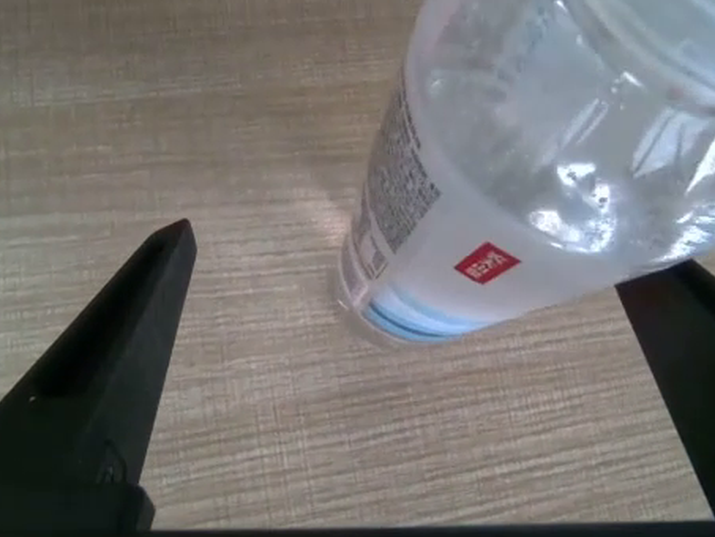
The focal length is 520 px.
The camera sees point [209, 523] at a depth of 8.0 in.
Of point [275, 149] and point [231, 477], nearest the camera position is point [231, 477].
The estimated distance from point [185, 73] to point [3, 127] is 3.5 in.
